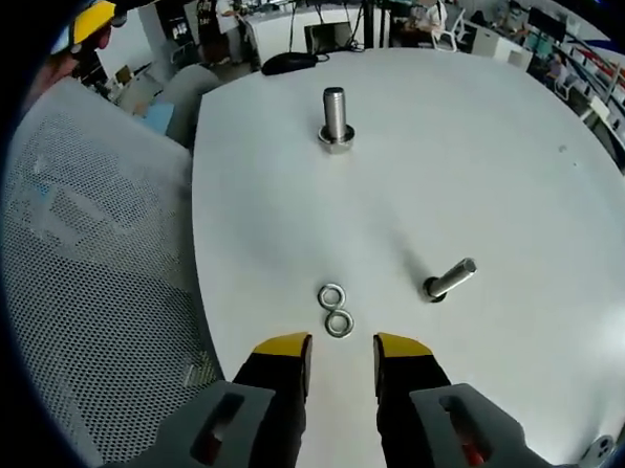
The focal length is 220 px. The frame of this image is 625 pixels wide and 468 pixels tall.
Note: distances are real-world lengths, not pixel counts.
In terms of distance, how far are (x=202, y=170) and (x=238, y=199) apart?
3.29 inches

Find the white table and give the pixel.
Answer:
(525, 164)

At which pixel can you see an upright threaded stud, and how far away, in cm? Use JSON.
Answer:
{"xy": [335, 116], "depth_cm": 17.8}

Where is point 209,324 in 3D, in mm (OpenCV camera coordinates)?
(-84, 71, 154)

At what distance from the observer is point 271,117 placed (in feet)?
0.870

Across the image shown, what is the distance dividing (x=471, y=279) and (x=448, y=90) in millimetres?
328

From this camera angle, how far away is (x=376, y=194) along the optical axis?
184mm

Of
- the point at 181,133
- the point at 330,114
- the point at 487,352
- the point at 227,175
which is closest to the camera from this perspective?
the point at 487,352

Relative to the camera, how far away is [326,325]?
14.1 centimetres

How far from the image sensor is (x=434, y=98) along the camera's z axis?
0.826 ft

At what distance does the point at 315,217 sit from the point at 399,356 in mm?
127

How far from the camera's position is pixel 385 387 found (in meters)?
0.063

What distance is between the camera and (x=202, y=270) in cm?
17.6

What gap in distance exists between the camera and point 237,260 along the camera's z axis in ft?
0.575

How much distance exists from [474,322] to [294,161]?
217 mm

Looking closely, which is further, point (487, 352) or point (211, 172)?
point (211, 172)

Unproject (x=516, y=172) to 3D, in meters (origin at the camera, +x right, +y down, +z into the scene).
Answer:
(0.243, -0.078, 0.175)

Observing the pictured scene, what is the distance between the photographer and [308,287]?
15.6 centimetres

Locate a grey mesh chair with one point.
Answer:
(85, 280)
